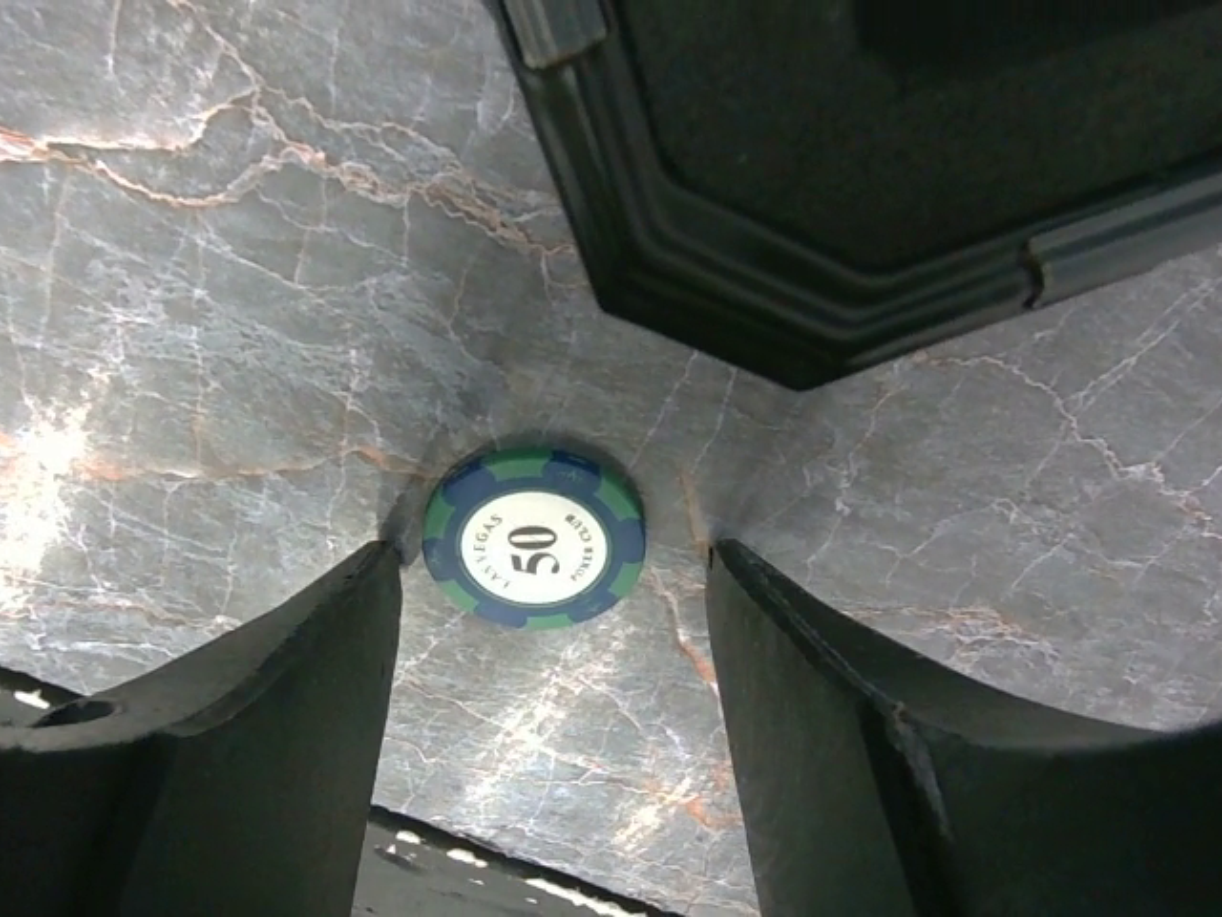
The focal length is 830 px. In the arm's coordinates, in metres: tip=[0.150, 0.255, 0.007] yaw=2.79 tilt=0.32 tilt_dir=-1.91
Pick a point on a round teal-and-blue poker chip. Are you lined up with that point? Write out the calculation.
Round teal-and-blue poker chip: at (533, 516)
Going straight down, the gripper lands at: (552, 554)
Error right in the picture ≈ -0.003 m
Error up in the picture ≈ 0.009 m
Picture right, in the arm's axes = (cos(yaw), sin(yaw)) = (cos(2.79), sin(2.79)) = (-0.939, 0.344)
Picture up, in the arm's axes = (-sin(yaw), cos(yaw)) = (-0.344, -0.939)
Move = error right · picture right + error up · picture up = -0.003 · (-0.939, 0.344) + 0.009 · (-0.344, -0.939) = (0.000, -0.009) m
Goal = tip + move = (0.150, 0.255) + (0.000, -0.009) = (0.150, 0.246) m
Distance to move = √(0.000² + (-0.009)²) = 0.009 m
Lined up (within 0.02 m)? 0.009 < 0.02, so yes
